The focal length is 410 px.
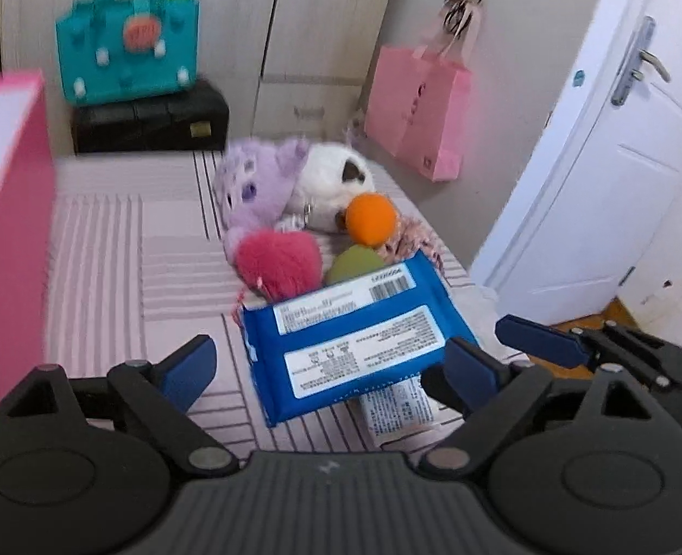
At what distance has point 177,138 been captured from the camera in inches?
31.06

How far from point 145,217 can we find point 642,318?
174.1cm

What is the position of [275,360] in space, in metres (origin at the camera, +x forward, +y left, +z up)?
(0.237, 0.039, -0.050)

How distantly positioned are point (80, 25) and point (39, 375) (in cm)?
78.6

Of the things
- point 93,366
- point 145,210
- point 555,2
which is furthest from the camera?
point 555,2

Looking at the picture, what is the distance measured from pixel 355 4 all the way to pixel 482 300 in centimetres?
103.5

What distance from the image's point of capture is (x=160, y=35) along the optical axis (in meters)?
0.647

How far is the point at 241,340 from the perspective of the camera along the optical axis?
257 millimetres

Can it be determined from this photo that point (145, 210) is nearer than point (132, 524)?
No

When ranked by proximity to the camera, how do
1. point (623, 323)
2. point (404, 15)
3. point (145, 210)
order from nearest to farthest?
point (145, 210), point (404, 15), point (623, 323)

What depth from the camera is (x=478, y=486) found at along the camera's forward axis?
0.055m

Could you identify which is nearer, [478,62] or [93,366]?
[93,366]

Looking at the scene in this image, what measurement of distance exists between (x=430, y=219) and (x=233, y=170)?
2.546ft

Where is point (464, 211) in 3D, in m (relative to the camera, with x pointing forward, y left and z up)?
(0.904, -0.288, 0.150)

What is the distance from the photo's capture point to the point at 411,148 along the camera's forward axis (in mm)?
918

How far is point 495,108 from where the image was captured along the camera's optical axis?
2.512 ft

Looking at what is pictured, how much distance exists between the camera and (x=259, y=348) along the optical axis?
24.7 cm

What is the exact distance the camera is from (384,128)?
99.2cm

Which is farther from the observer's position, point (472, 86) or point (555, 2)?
point (472, 86)

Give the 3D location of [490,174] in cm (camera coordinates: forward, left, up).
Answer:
(81.6, -32.6, 21.9)

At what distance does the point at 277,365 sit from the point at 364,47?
112.1 centimetres

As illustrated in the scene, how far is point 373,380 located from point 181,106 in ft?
2.501

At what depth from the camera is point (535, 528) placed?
0.042m
